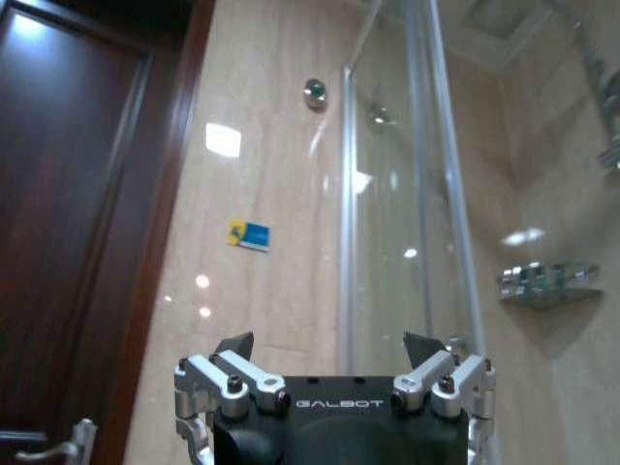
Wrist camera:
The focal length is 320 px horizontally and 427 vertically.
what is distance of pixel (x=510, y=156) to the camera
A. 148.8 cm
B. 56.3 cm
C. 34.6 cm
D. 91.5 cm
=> A
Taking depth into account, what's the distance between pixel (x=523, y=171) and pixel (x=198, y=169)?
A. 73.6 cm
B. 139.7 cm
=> B
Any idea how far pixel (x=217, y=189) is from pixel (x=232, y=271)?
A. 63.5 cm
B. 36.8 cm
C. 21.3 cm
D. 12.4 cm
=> C
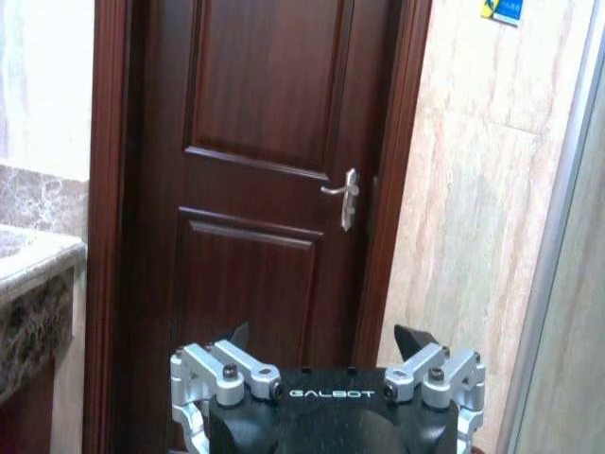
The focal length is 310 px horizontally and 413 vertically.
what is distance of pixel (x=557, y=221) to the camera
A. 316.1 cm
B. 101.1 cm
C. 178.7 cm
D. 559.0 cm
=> B
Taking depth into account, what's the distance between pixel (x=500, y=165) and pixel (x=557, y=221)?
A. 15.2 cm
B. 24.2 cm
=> B
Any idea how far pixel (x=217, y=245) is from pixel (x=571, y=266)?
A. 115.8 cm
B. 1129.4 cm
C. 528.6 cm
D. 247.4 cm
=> A
